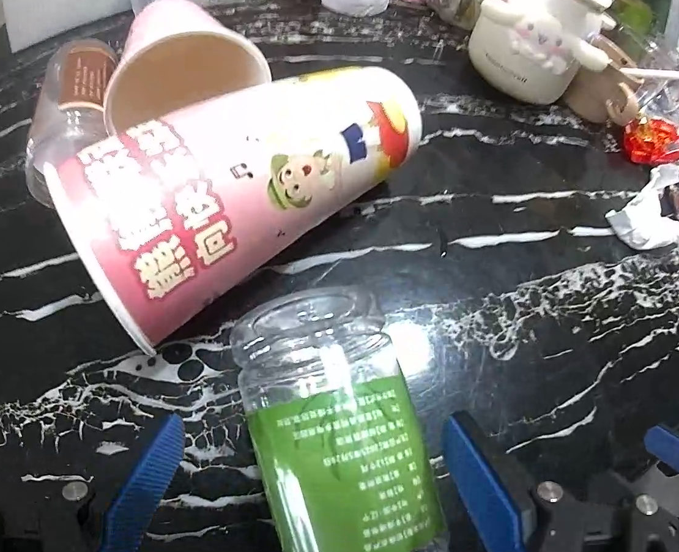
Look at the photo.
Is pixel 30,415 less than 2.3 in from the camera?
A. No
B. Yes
A. No
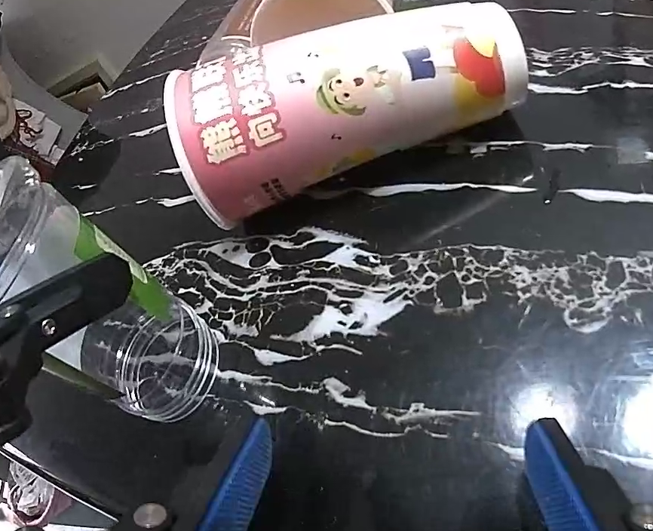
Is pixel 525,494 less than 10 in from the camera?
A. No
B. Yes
B. Yes
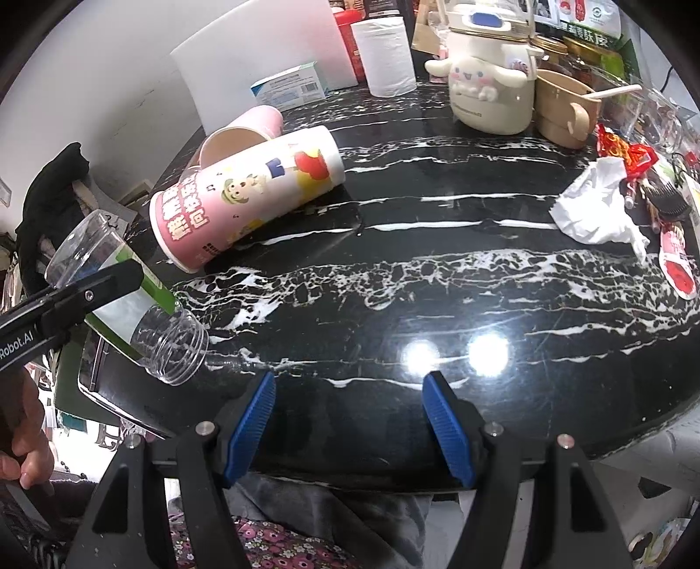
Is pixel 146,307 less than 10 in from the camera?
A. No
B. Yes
B. Yes
